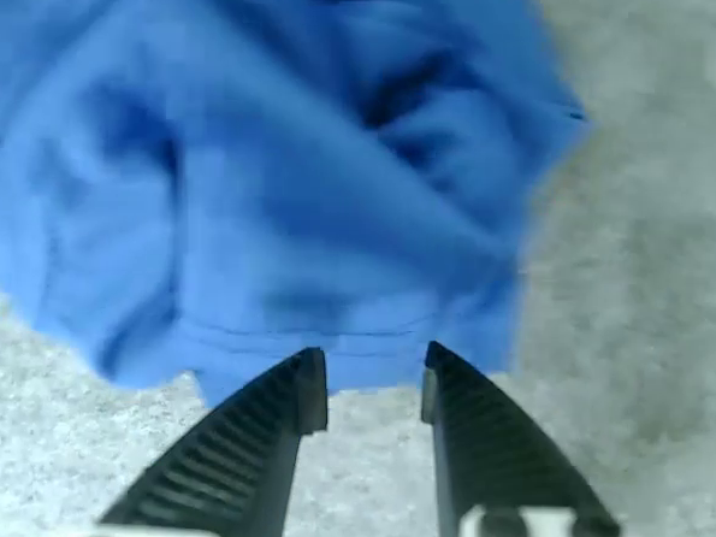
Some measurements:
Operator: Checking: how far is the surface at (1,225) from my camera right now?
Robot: 16.0 centimetres
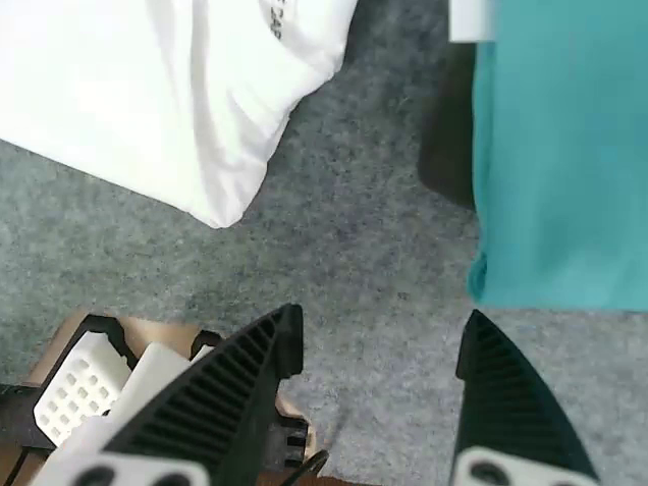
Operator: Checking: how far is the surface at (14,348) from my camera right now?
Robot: 23.0 centimetres
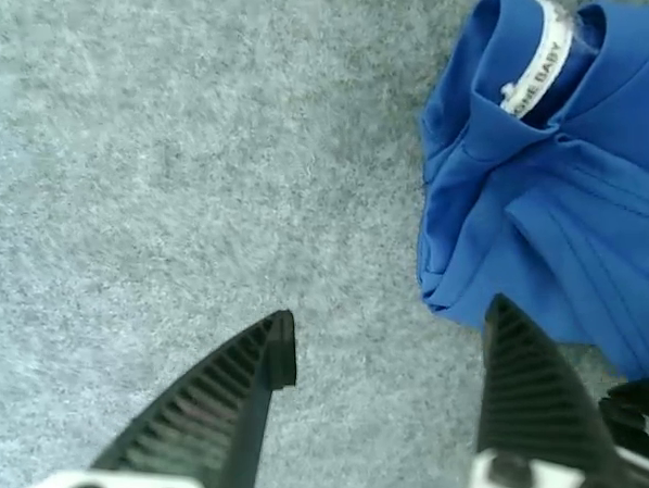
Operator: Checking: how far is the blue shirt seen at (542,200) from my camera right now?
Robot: 17.8 centimetres
